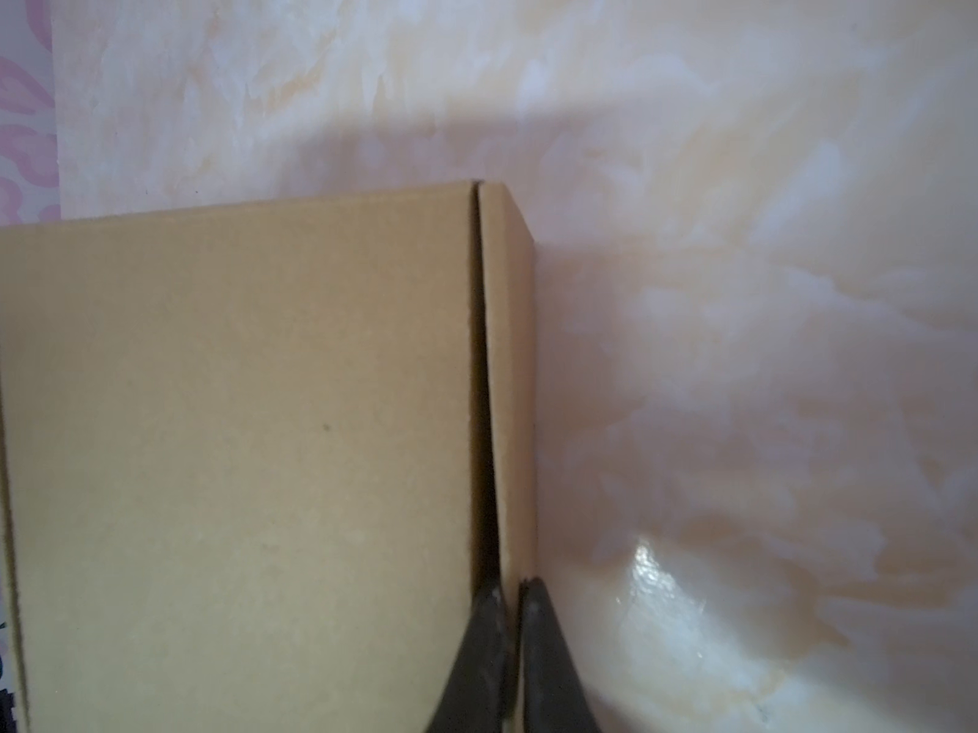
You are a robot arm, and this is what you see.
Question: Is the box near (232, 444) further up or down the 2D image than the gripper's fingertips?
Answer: Up.

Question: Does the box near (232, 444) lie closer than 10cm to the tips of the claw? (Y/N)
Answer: Y.

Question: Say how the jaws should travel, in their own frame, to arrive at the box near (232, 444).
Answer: 6.7cm to the left, 2.7cm up, 2.1cm forward.

